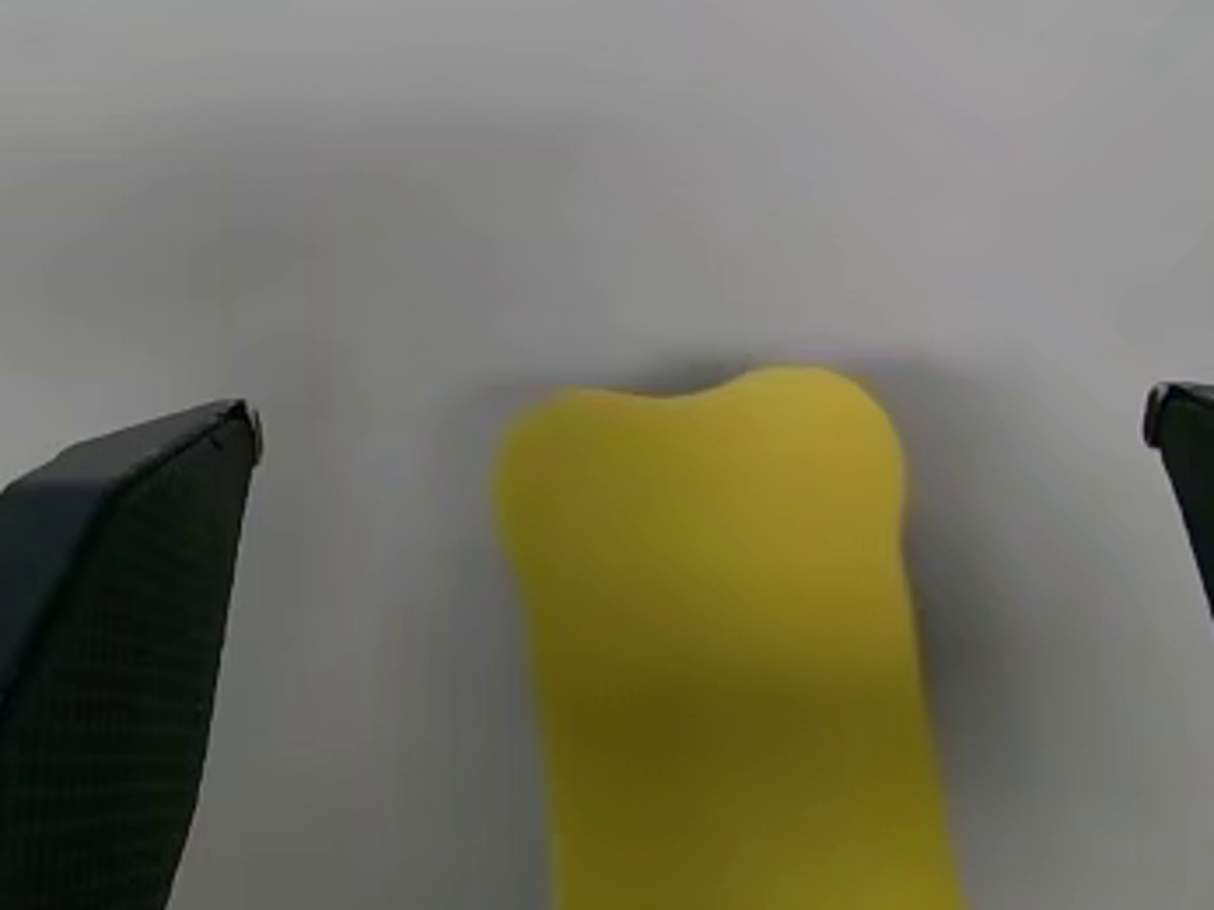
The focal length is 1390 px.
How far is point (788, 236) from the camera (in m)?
0.138
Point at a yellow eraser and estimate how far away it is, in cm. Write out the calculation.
Position in the image: (757, 750)
Edge pixels: (546, 788), (940, 760)
Span in pixels = √((940 - 546)² + (788 - 760)²) = 395 px
True span ≈ 3.1 cm
Depth = focal length × true span / span in pixels = 1390 × 3.1 / 395 = 10.9 cm
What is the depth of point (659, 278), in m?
0.137
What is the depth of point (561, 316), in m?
0.135
